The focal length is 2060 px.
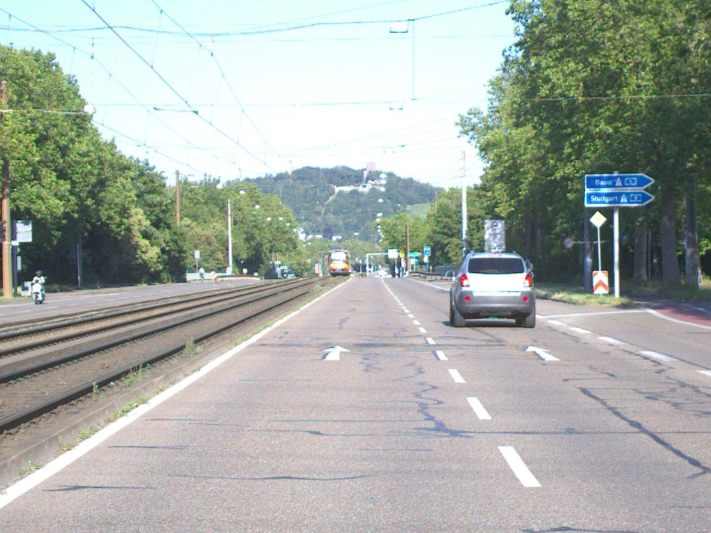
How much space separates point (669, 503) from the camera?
42.4 feet

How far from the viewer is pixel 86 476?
570 inches

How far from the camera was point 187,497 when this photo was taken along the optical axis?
517 inches

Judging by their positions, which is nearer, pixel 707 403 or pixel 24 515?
pixel 24 515

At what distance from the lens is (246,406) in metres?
21.2

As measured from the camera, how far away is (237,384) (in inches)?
978

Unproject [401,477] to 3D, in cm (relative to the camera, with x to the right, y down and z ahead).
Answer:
(32, 148, 1451)

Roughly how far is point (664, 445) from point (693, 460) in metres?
1.19

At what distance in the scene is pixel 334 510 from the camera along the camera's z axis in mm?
12513

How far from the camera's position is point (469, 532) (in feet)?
37.7

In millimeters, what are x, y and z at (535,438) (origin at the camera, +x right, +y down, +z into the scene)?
(1543, 1464, 17625)

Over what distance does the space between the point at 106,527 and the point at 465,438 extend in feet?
20.6

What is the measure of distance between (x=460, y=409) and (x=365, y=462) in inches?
215

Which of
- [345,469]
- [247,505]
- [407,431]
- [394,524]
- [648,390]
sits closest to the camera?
[394,524]

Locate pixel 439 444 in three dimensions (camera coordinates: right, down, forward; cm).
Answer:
(69, 145, 1694)

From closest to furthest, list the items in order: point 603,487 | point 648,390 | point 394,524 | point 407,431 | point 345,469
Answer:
1. point 394,524
2. point 603,487
3. point 345,469
4. point 407,431
5. point 648,390

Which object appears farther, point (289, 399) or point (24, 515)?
point (289, 399)

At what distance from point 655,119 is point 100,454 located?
65010 mm

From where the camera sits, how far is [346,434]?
1794 cm

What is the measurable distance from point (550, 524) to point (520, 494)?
147 cm

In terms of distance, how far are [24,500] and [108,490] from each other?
595 mm

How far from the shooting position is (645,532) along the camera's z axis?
1145 cm

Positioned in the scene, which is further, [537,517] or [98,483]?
[98,483]
